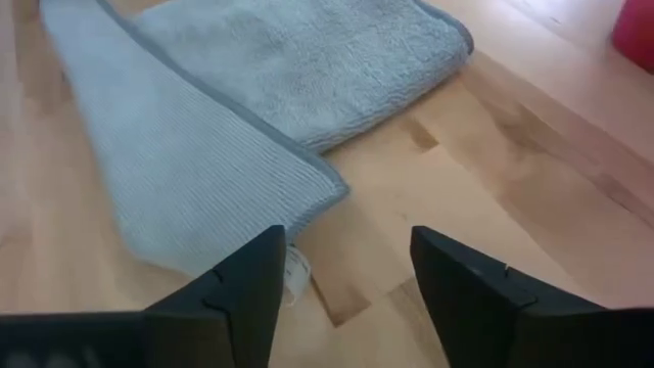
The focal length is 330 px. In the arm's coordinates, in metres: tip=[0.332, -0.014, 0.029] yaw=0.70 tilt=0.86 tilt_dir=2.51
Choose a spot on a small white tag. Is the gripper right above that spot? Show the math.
Small white tag: pixel (294, 274)
Going straight down, the gripper lands at: (372, 267)
Offset right in the picture ≈ -0.032 m
Offset up in the picture ≈ -0.003 m
Picture right, in the arm's axes = (cos(yaw), sin(yaw)) = (cos(0.70), sin(0.70)) = (0.765, 0.644)
Picture up, in the arm's axes = (-sin(yaw), cos(yaw)) = (-0.644, 0.765)
Move = offset right · picture right + offset up · picture up = -0.032 · (0.765, 0.644) + (-0.003) · (-0.644, 0.765) = (-0.023, -0.023) m
Goal = tip + move = (0.332, -0.014) + (-0.023, -0.023) = (0.309, -0.037) m
Length of the move = √((-0.023)² + (-0.023)²) = 0.033 m
Lined up (within 0.02 m)? 0.033 ≥ 0.02, so no
